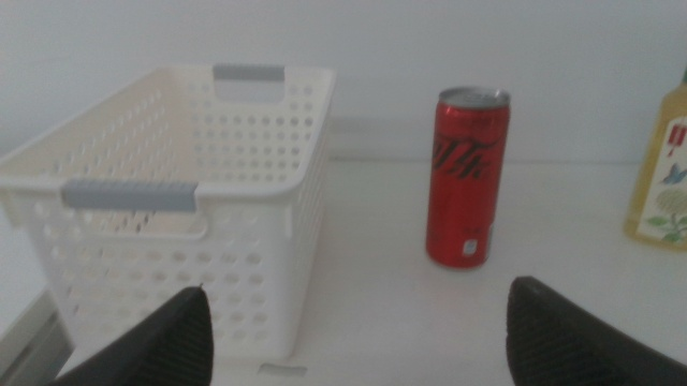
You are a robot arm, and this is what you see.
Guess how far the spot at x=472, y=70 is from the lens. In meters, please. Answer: Maybe 0.585 m.
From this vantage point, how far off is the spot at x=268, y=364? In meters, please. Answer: The spot at x=268, y=364 sits about 0.342 m away.
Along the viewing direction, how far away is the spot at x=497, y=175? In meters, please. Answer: That's 0.378 m.
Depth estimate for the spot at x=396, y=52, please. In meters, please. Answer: I'd estimate 0.581 m.
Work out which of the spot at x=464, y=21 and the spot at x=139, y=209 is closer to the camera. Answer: The spot at x=139, y=209 is the nearer one.
